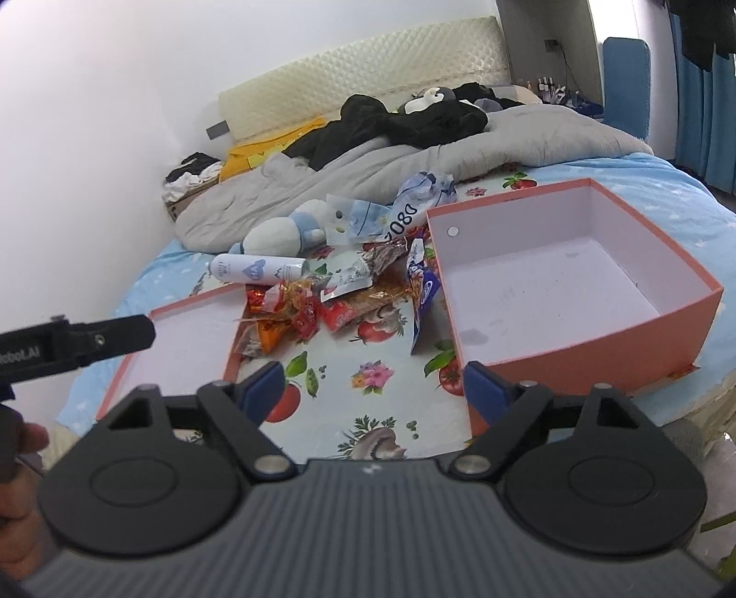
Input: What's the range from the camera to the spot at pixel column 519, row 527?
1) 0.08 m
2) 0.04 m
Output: 2
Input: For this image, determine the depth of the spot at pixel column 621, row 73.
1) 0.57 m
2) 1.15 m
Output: 2
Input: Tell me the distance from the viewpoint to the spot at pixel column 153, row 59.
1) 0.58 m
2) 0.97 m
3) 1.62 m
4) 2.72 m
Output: 3
